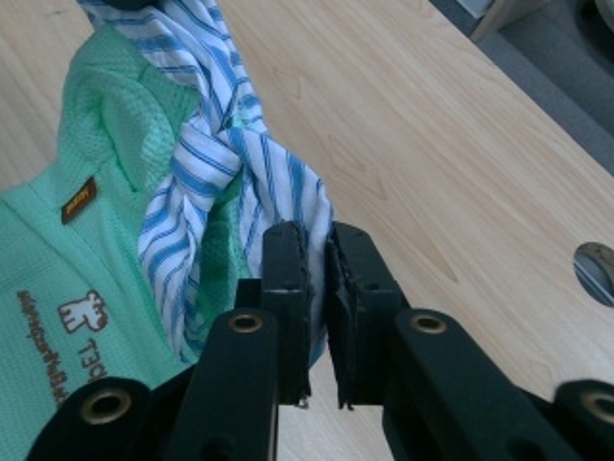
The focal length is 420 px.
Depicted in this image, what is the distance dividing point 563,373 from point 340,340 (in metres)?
0.242

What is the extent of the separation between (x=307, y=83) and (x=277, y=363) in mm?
283

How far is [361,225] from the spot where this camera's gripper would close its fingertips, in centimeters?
16.4

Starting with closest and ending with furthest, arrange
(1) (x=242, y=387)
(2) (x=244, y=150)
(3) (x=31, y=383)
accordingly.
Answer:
(1) (x=242, y=387) → (2) (x=244, y=150) → (3) (x=31, y=383)

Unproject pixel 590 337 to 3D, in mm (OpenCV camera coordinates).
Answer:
(181, 68, 279)

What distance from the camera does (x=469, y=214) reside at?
29.7 centimetres

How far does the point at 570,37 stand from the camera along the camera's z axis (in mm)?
1349

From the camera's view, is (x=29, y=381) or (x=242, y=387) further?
(x=29, y=381)

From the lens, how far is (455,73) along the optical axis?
0.357 metres

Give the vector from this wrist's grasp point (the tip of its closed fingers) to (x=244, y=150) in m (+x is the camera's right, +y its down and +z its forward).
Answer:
(-0.015, -0.027, -0.015)

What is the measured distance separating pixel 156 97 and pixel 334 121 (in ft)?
0.628

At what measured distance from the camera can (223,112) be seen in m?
0.104

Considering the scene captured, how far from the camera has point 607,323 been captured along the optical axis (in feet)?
0.939

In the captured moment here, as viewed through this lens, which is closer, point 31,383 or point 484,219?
point 31,383

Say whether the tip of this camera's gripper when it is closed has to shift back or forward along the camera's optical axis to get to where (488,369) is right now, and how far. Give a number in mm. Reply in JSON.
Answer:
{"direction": "back", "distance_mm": 51}

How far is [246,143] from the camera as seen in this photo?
0.321ft

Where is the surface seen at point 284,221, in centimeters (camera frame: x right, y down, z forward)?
(-0.5, -0.2, 9.3)

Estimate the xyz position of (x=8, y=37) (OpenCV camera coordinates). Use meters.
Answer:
(-0.205, -0.133, 0.270)

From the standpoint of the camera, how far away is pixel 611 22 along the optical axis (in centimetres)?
133.3

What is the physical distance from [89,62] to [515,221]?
0.282 m

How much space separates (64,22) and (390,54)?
0.251 m

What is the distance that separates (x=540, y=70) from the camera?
124.8cm

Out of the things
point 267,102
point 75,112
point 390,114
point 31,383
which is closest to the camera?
point 75,112

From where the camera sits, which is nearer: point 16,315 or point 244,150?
point 244,150

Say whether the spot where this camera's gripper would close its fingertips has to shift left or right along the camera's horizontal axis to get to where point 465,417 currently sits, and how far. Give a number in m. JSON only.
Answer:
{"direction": "right", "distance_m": 0.019}

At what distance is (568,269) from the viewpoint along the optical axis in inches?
11.71

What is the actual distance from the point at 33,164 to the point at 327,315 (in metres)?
0.229
